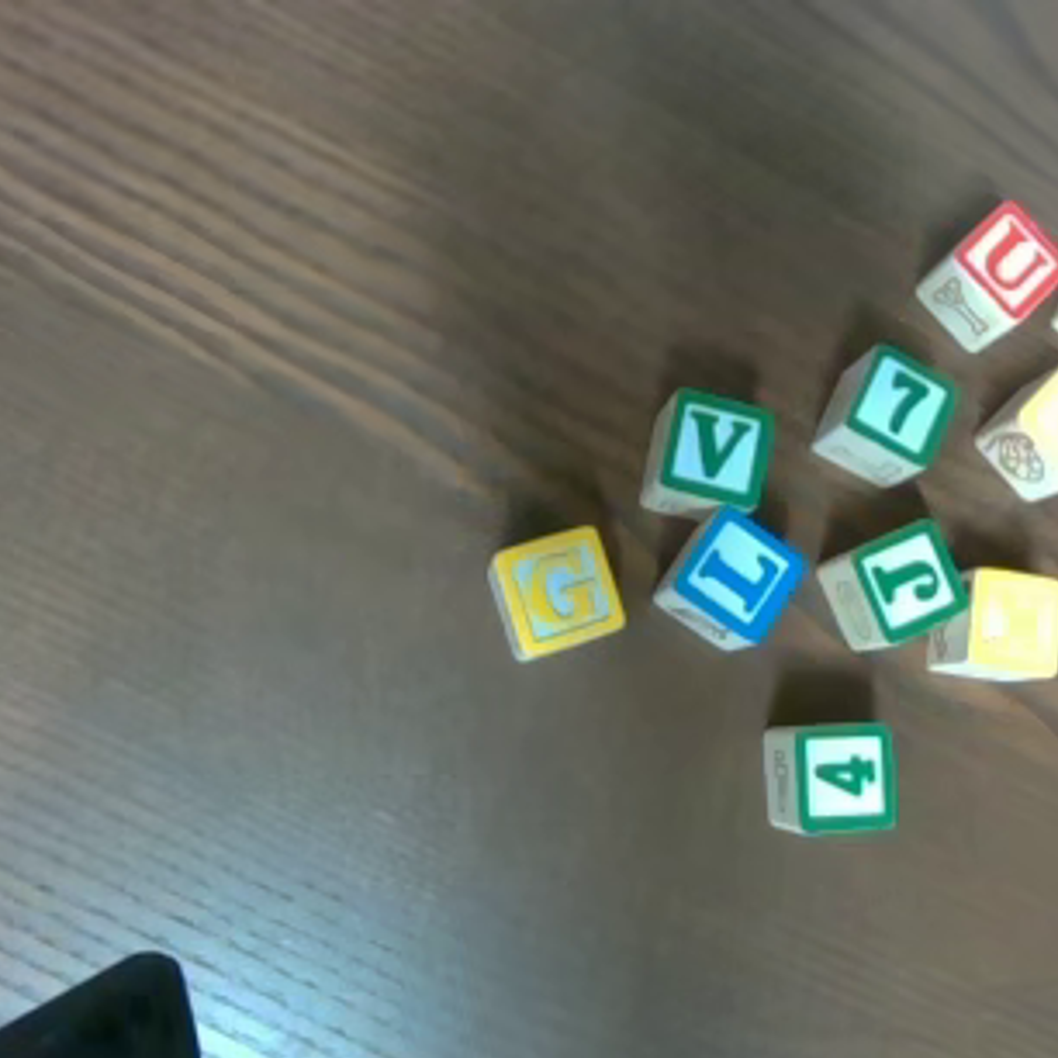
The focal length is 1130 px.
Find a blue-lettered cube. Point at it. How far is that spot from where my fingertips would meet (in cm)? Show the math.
Where the fingertips would meet: pixel (674, 1021), depth ≈ 9.5 cm
Blue-lettered cube: pixel (727, 589), depth ≈ 32.2 cm
Forward = object depth - fingertip depth = 32.2 - 9.5 = 22.7 cm
Right of the fingertips ≈ 1.3 cm
Down from the fingertips ≈ -4.3 cm
Distance = sqrt(forward^2 + right^2 + down^2) = sqrt(22.7^2 + 1.3^2 + (-4.3)^2) = 23.1 cm
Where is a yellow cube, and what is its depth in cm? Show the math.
Position in the image: (551, 575)
Edge pixels: (498, 611), (610, 574)
Apparent size = sqrt((610 - 498)^2 + (611 - 574)^2) = 118 px
Physical size ≈ 3.2 cm
Depth = focal length * physical size / apparent size = 1130 * 3.2 / 118 = 30.6 cm
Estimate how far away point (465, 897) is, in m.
0.328
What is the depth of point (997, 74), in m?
0.393
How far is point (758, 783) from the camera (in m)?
0.350
